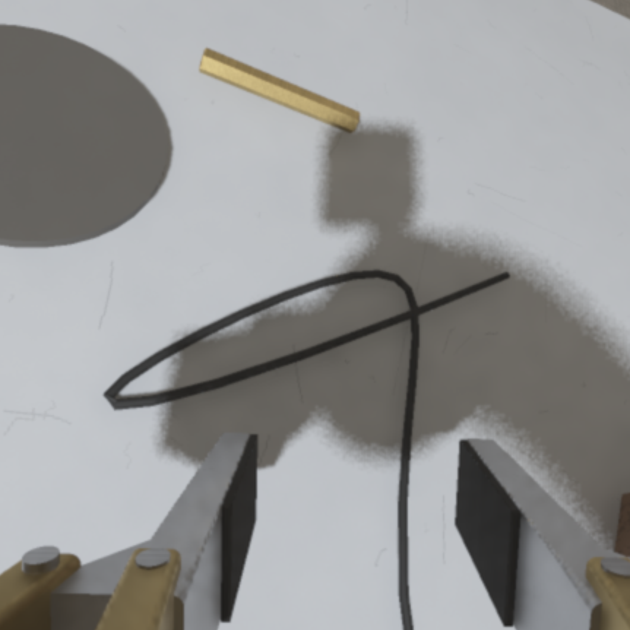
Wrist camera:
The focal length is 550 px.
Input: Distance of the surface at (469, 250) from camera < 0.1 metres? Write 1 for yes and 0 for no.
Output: 0
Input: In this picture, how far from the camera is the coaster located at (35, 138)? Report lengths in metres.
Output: From the lens, the coaster located at (35, 138) is about 0.180 metres away.
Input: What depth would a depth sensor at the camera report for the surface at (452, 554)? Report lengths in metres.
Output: The range from the camera to the surface at (452, 554) is 0.177 metres.
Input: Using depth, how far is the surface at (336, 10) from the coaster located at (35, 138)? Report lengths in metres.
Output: Going straight from the surface at (336, 10) to the coaster located at (35, 138) covers 0.165 metres.
